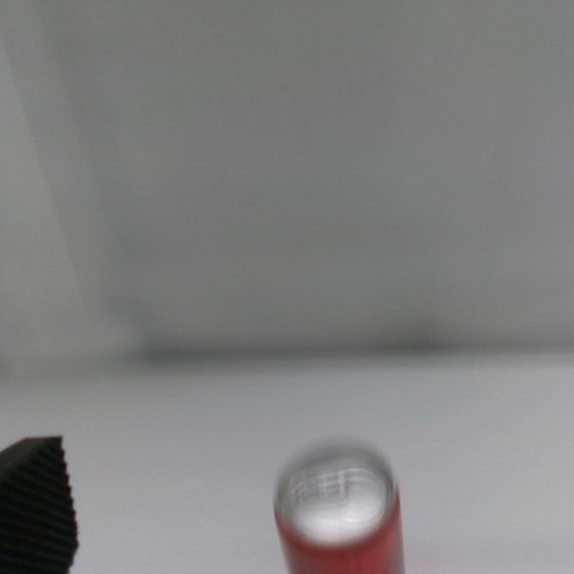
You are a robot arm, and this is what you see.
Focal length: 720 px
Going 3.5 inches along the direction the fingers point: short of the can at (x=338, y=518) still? yes
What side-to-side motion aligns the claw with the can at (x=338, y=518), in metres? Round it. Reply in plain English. In the left-right direction, the can at (x=338, y=518) is displaced from the claw by 0.01 metres left.
